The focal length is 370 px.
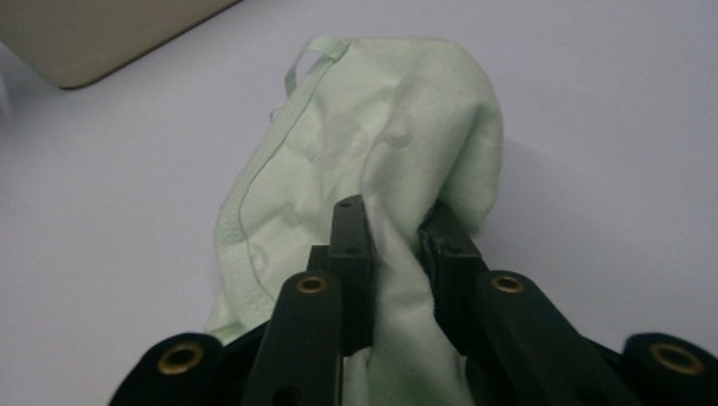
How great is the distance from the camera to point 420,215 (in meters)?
0.088

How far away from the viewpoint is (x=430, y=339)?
74 millimetres

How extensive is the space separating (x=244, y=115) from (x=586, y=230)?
0.175 m

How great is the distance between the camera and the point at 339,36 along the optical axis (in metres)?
0.238

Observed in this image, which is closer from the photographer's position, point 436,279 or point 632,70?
point 436,279

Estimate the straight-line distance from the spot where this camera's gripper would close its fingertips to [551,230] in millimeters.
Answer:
65

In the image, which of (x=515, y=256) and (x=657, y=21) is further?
(x=657, y=21)

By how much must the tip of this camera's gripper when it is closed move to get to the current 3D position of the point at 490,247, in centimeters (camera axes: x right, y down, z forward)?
(3.9, 1.0, 2.2)

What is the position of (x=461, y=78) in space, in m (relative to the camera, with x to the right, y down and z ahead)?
(0.024, -0.029, 0.086)

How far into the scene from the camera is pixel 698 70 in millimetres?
163

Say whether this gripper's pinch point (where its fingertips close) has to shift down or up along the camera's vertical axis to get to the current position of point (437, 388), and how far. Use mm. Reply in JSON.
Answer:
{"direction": "down", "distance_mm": 30}

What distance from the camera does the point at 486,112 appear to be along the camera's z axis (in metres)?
0.084

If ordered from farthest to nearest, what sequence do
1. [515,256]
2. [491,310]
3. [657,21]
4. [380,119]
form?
[657,21] → [515,256] → [380,119] → [491,310]

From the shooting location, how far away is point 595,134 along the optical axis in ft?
0.505

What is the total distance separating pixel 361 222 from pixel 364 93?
0.046m

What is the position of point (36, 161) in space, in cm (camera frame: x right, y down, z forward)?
(-19.4, -2.5, 22.0)

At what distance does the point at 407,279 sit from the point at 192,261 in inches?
4.41

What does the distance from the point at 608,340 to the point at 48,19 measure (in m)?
0.330

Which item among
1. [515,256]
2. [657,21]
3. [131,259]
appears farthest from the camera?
[657,21]

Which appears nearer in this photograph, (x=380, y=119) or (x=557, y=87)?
(x=380, y=119)

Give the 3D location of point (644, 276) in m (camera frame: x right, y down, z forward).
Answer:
(0.093, 0.024, 0.118)

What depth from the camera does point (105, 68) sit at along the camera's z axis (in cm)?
26.2

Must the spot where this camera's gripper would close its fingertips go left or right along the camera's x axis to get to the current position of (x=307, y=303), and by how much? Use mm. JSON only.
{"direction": "left", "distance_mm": 18}

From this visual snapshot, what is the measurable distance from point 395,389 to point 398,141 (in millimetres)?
53

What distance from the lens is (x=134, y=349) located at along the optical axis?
13.7 cm

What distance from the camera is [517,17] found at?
0.213 meters

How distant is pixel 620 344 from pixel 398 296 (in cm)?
7.9
